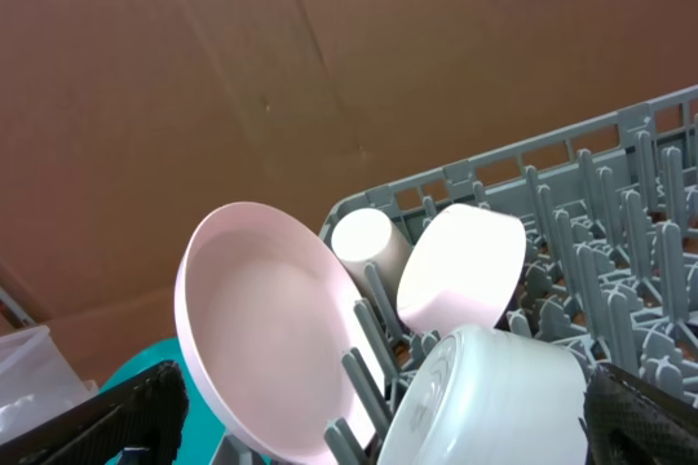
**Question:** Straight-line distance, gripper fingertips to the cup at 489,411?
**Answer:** 11.4 cm, roughly.

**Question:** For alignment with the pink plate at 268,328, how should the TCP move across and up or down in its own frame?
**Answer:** Shift 8.4 cm to the left and 11.8 cm down.

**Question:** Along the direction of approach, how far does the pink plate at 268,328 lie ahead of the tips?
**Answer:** I'd say 17.2 cm.

